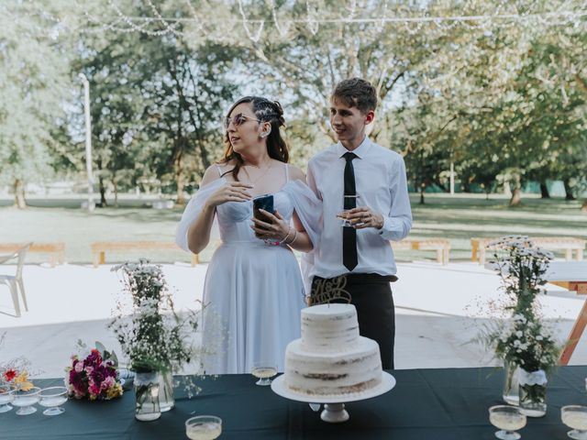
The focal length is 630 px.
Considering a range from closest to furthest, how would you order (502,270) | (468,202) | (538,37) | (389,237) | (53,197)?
(502,270) < (389,237) < (538,37) < (468,202) < (53,197)

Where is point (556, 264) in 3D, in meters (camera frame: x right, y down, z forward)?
(2.41, 0.41, 5.79)

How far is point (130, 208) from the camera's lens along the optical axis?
3516cm

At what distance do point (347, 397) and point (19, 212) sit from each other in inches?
1376

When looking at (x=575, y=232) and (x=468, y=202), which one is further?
(x=468, y=202)

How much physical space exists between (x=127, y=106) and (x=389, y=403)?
30616 mm

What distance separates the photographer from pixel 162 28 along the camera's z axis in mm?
28953

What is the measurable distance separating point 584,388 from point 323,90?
20.1 metres

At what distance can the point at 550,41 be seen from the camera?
14609mm

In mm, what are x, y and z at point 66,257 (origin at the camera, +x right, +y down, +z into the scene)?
(-5597, 916, 15547)

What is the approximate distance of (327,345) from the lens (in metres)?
1.86

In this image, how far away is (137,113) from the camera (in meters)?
31.1

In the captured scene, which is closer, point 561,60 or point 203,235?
point 203,235

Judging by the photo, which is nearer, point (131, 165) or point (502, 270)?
point (502, 270)

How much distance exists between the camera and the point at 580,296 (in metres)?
8.66

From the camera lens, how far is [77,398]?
7.39 ft

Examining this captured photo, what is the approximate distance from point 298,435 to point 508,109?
16.1 metres

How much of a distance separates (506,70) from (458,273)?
605 centimetres

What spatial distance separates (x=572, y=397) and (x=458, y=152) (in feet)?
65.3

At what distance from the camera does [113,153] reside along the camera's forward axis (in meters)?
32.6

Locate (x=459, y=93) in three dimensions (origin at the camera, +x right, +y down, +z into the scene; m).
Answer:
(4.77, -3.62, 18.08)

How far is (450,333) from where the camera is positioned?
6562 millimetres

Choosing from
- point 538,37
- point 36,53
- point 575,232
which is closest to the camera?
point 538,37
